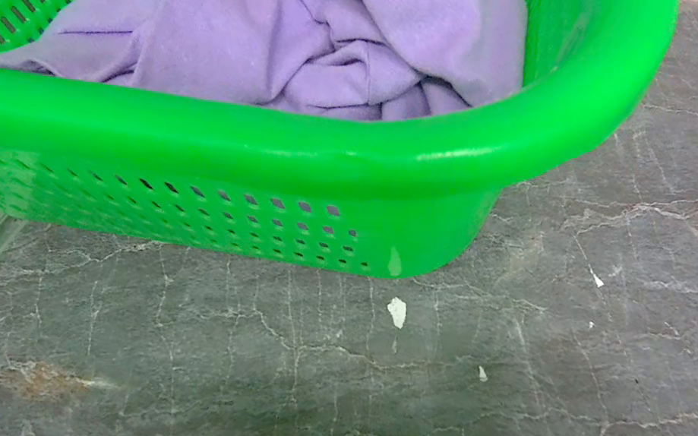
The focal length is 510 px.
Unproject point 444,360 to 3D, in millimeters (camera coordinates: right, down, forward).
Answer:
(31, 43, 160)

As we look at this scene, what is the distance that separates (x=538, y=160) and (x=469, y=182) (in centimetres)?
1.2

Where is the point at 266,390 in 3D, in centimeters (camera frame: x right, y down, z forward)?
(-2.5, 5.0, 16.2)

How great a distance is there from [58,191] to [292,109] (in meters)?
0.079

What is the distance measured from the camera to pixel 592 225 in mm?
182

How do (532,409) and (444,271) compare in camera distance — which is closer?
(532,409)

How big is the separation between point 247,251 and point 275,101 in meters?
0.055

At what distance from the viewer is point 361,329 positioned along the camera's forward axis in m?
0.170

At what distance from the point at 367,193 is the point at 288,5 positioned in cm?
13.8

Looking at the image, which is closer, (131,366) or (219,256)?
(131,366)

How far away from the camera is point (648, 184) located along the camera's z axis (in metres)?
0.190

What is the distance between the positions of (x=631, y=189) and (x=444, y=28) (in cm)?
9.7

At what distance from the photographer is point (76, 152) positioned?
99mm

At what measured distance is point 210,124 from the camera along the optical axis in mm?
91

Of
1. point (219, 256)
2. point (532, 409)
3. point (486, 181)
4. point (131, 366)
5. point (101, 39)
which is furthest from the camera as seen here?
point (101, 39)

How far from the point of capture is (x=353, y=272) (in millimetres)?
173

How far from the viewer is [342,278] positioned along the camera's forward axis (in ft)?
0.600

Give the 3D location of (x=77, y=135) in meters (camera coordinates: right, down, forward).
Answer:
(-0.047, -0.014, 0.097)

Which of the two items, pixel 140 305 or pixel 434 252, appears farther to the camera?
pixel 140 305

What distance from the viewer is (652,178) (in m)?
0.192

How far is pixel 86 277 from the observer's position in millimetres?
195

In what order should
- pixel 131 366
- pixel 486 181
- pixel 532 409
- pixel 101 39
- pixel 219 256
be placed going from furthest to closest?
pixel 101 39 > pixel 219 256 > pixel 131 366 > pixel 532 409 > pixel 486 181

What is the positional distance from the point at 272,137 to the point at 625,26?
70 mm
